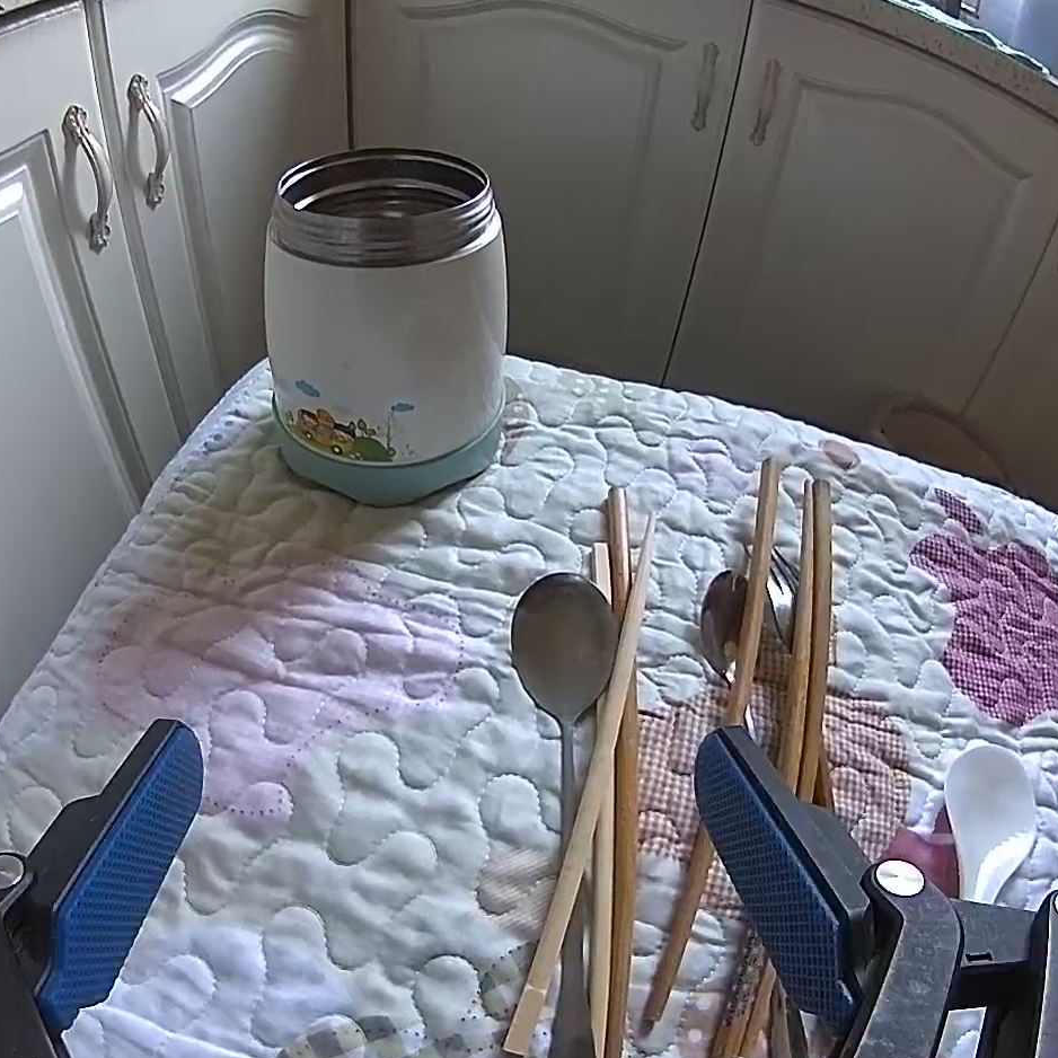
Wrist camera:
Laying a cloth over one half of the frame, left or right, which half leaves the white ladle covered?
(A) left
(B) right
B
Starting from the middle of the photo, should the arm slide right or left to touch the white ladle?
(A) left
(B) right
B
